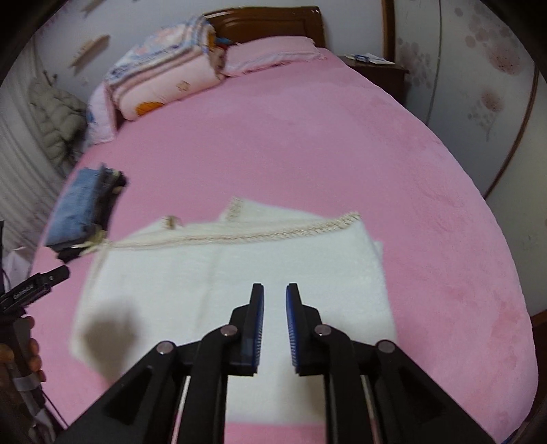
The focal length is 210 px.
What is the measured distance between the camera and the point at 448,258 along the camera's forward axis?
0.245 metres

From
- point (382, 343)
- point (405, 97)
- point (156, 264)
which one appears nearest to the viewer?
point (382, 343)

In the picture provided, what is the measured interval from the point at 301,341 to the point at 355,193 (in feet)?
1.065

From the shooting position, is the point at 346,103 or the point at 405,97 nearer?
the point at 346,103

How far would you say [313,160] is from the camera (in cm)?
41.4

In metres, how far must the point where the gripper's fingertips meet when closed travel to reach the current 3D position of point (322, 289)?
0.147

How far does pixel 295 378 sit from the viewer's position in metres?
0.204

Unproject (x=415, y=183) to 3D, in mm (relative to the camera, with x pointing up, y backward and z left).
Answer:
(100, -336, -278)

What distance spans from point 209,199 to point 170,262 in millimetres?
153

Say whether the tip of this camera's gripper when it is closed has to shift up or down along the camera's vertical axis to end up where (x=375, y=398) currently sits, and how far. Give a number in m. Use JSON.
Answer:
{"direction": "down", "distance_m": 0.021}

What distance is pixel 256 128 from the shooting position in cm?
53.2

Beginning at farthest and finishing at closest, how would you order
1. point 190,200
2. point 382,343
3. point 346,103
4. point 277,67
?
point 277,67 → point 346,103 → point 190,200 → point 382,343

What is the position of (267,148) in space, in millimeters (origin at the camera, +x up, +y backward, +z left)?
(205, -467, 17)

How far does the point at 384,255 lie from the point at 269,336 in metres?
0.192

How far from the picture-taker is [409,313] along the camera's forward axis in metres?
0.220

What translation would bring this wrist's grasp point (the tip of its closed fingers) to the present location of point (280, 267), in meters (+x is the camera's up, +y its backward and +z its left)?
(-0.008, -0.158, -0.007)

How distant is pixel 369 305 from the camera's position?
0.759 feet

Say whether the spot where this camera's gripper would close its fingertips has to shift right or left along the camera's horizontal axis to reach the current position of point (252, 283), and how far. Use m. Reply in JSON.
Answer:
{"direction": "left", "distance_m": 0.030}

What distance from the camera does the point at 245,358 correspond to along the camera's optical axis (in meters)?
0.069

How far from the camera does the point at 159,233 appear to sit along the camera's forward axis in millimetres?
354

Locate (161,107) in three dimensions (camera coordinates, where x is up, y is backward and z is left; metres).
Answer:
(0.710, -0.882, 0.629)

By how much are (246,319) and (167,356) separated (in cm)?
3.9

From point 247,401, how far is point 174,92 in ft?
4.112

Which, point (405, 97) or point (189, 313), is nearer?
point (189, 313)

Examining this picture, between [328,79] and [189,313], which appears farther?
[328,79]

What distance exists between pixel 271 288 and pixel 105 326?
1.076 ft

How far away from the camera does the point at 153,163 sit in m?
0.551
